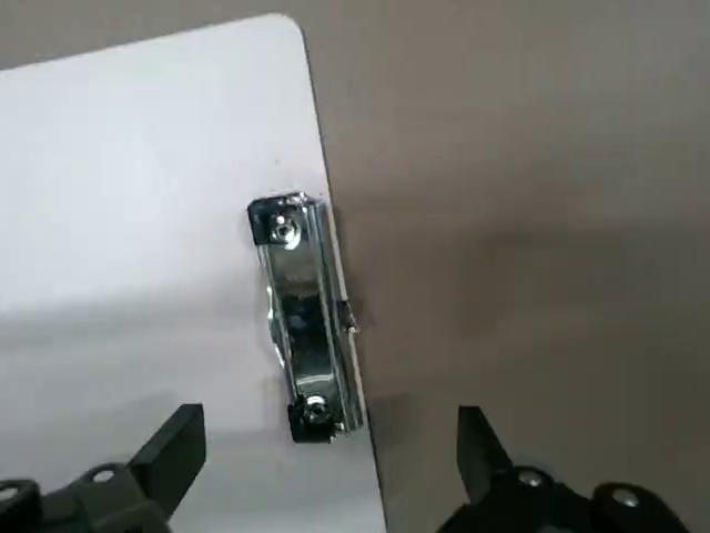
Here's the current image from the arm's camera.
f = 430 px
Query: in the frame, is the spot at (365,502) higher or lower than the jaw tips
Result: Lower
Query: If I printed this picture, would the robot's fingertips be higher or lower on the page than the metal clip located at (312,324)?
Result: Lower
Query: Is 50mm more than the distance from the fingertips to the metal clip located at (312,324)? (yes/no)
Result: Yes
